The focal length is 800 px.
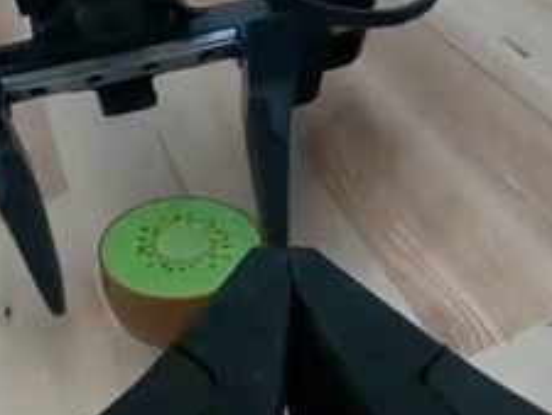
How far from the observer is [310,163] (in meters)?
0.298

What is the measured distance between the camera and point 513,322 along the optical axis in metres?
0.231

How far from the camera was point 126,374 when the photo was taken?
252 millimetres

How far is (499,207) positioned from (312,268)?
0.178 metres

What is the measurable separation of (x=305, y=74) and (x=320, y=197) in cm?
4.4

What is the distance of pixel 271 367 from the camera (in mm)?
71

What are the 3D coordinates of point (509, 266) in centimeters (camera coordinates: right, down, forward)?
(6.8, 1.7, 24.4)

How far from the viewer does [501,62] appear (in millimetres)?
309

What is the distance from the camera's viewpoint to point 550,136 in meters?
0.276

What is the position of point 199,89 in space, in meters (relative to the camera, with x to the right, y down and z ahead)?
(-0.034, -0.052, 0.349)

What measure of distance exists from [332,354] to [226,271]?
0.512ft

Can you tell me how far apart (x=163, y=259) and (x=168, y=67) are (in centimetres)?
8.1

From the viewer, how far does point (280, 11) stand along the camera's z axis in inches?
10.11

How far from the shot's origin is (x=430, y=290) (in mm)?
246

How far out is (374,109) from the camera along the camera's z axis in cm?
31.0

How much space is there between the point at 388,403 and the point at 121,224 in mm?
189

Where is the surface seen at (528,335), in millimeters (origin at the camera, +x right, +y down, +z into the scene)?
(69, 34, 228)
